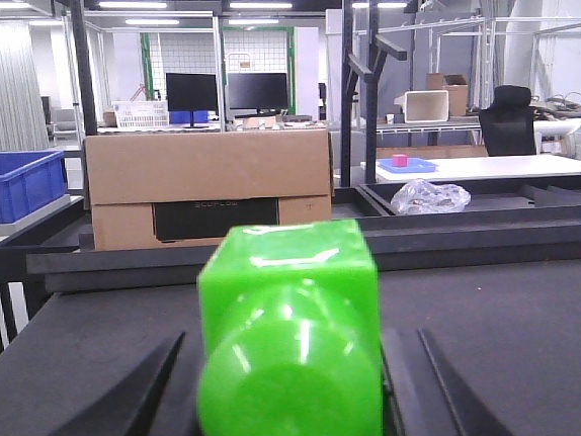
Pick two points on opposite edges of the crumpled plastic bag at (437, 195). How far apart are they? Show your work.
True span ~ 26.4 cm
Opposite edges: (391, 198), (469, 194)
Apparent span = sqrt((469 - 391)**2 + (198 - 194)**2) = 78 px
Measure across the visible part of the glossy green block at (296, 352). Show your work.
True span ~ 3.1 cm
Opposite edges: (204, 352), (381, 352)
Apparent span = 381 - 204 = 177 px
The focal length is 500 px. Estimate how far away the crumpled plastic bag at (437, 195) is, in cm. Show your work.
Depth = focal length * true span / apparent span = 500 * 26.4 / 78 = 169.2 cm
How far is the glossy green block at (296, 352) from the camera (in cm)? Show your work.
Depth = focal length * true span / apparent span = 500 * 3.1 / 177 = 8.8 cm
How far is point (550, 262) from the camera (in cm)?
103.2
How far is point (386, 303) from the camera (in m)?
0.86
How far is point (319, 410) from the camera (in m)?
0.08
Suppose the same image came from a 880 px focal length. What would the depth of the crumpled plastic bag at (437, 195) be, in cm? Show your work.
Depth = focal length * true span / apparent span = 880 * 26.4 / 78 = 297.8 cm
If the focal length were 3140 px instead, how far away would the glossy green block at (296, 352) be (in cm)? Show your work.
Depth = focal length * true span / apparent span = 3140 * 3.1 / 177 = 55.0 cm
